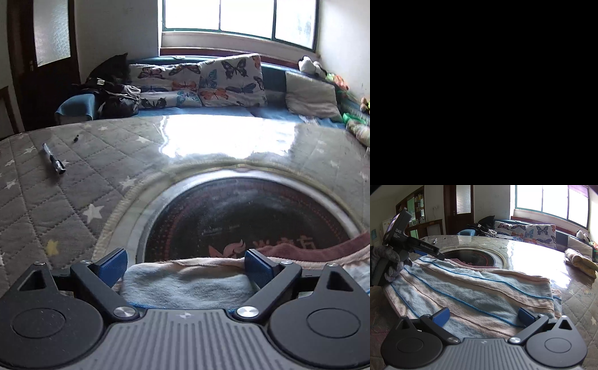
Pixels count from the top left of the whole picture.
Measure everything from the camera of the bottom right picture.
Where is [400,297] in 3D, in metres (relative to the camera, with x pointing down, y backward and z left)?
(0.028, -0.167, 0.171)

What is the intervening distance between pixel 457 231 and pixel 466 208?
2.269 feet

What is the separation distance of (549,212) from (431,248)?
2.84 m

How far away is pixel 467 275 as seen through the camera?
8.45 inches

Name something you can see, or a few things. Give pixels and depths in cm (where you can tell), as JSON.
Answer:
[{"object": "folded yellowish cloth", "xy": [581, 263]}, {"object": "striped garment", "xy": [469, 290], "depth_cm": 18.0}, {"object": "grey knit glove", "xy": [394, 269], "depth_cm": 18.2}]

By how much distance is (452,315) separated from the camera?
14.7 centimetres

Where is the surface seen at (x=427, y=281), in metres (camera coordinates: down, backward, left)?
(-0.005, -0.210, 0.125)

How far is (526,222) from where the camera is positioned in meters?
1.71

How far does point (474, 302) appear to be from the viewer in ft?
0.53

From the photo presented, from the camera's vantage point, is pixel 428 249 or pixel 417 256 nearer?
pixel 428 249

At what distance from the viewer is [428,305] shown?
0.528 feet

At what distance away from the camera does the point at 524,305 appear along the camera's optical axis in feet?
0.50

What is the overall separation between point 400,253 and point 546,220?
8.869 feet

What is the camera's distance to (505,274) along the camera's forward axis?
0.21m

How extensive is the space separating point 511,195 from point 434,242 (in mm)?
2060

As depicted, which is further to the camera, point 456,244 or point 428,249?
point 456,244

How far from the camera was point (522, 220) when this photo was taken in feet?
6.08

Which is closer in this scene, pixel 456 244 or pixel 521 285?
pixel 521 285
